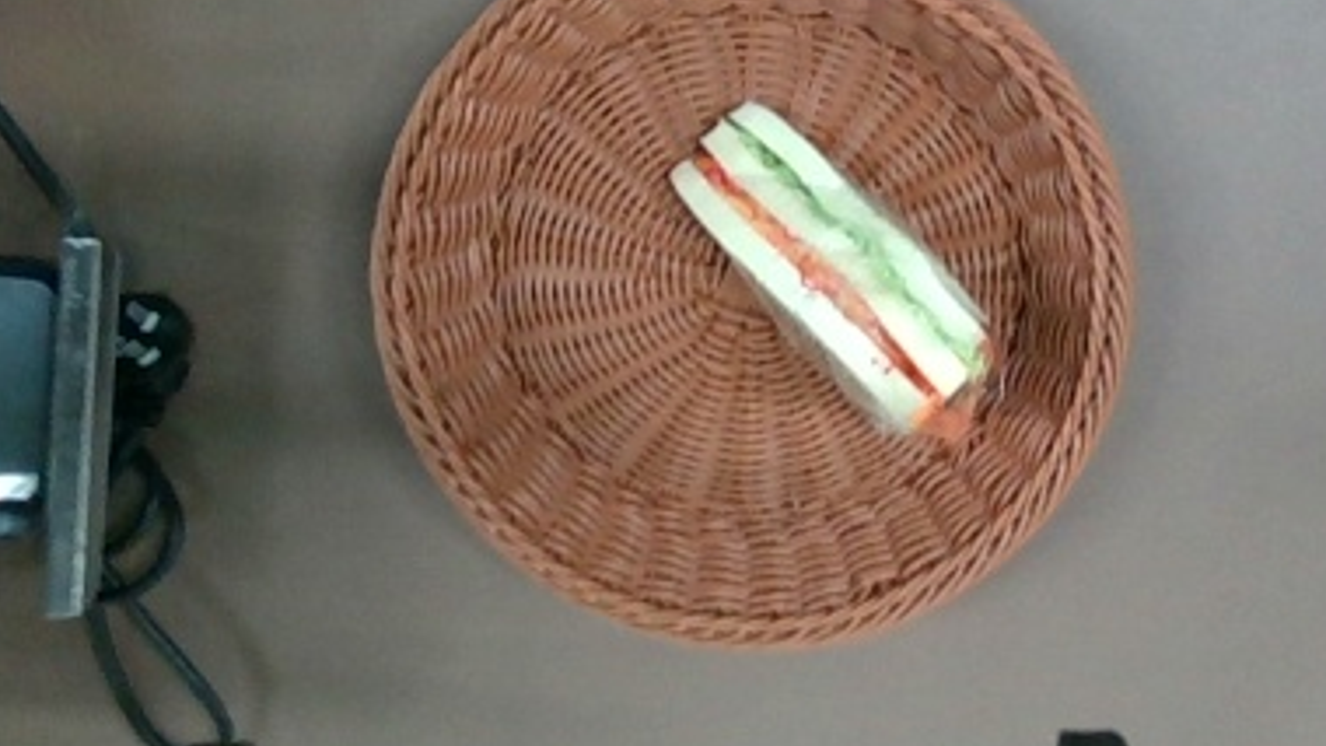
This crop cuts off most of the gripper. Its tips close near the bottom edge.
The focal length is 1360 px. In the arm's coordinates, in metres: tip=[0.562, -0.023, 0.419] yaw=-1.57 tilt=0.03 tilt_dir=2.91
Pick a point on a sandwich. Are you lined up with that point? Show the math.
Sandwich: at (827, 260)
Spot straight below the gripper: (808, 269)
Offset right in the image ≈ 0.007 m
Offset up in the image ≈ 0.002 m
Image right, in the arm's axes = (cos(yaw), sin(yaw)) = (cos(-1.57), sin(-1.57)) = (0.001, -1.000)
Image up, in the arm's axes = (-sin(yaw), cos(yaw)) = (1.000, 0.001)
Move = offset right * image right + offset up * image up = 0.007 * (0.001, -1.000) + 0.002 * (1.000, 0.001) = (0.002, -0.007) m
New position = tip + move = (0.562, -0.023) + (0.002, -0.007) = (0.564, -0.030) m
Distance to move = sqrt(0.002^2 + (-0.007)^2) = 0.007 m
Lined up (within 0.02 m)? 0.007 < 0.02, so yes
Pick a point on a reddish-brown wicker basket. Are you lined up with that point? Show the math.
Reddish-brown wicker basket: at (596, 383)
Spot straight below the gripper: (808, 269)
Offset right in the image ≈ -0.093 m
Offset up in the image ≈ -0.062 m
Image right, in the arm's axes = (cos(yaw), sin(yaw)) = (cos(-1.57), sin(-1.57)) = (0.001, -1.000)
Image up, in the arm's axes = (-sin(yaw), cos(yaw)) = (1.000, 0.001)
Move = offset right * image right + offset up * image up = -0.093 * (0.001, -1.000) + (-0.062) * (1.000, 0.001) = (-0.062, 0.093) m
New position = tip + move = (0.562, -0.023) + (-0.062, 0.093) = (0.500, 0.070) m
Distance to move = sqrt((-0.062)^2 + 0.093^2) = 0.112 m
Lined up (within 0.02 m)? 0.112 >= 0.02, so no
